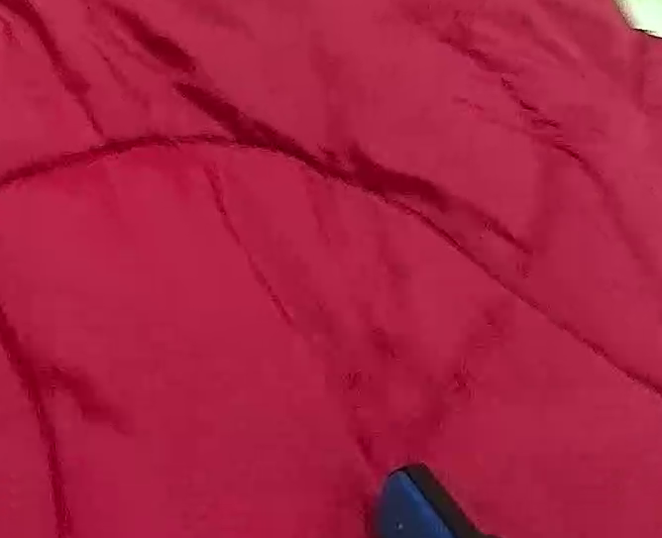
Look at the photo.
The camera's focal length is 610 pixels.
Looking through the camera, the red quilted garment near (x=249, y=290) is about 12.2 centimeters away.
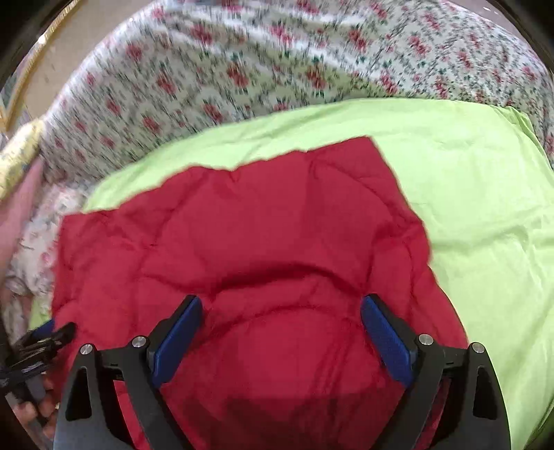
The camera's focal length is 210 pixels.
Looking through the camera, the surface at (x=214, y=131) is about 37.7 centimeters away.
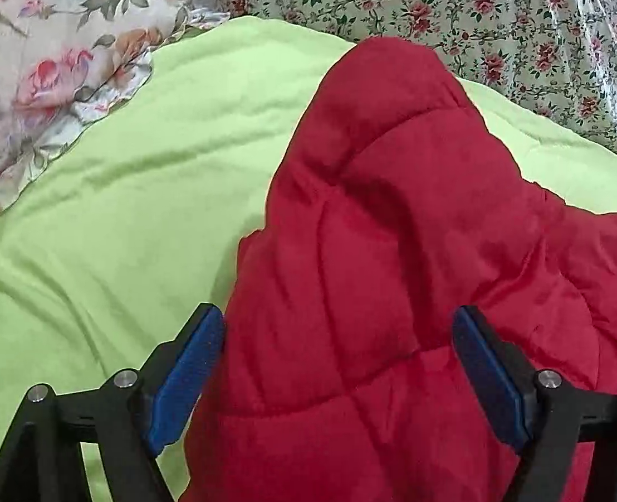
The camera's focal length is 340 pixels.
Looking through the camera, the lime-green sheet near (x=103, y=207) is about 25.2 centimeters away.
